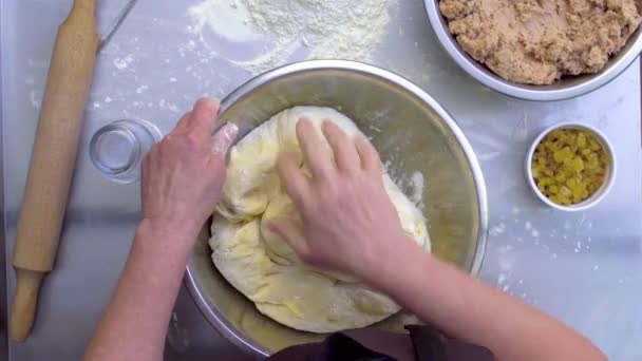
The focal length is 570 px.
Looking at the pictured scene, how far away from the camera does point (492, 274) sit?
78 centimetres

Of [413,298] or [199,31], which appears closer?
[413,298]

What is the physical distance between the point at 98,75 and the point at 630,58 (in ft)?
2.23

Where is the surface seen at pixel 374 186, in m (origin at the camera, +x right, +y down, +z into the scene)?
(0.06, 0.01, 0.60)

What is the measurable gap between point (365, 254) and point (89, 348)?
0.29 m

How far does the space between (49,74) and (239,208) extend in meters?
0.30

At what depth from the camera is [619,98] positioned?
2.61 ft

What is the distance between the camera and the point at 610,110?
0.79 m

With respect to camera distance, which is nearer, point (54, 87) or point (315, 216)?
point (315, 216)

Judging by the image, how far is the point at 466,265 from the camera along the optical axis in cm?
67

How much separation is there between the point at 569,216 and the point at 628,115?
0.17 metres

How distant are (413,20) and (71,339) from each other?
0.64m

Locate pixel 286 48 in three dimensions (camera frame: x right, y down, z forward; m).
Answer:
(-0.05, -0.18, 0.77)

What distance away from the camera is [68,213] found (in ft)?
2.49

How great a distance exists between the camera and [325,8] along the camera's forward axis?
2.40 ft

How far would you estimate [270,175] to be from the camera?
0.68 m

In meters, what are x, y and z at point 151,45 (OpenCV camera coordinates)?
(-0.23, -0.18, 0.76)

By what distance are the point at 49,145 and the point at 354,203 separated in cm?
40

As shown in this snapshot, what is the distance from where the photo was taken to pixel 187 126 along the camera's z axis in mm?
576

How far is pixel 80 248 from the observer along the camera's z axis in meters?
0.76

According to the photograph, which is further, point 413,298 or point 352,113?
point 352,113
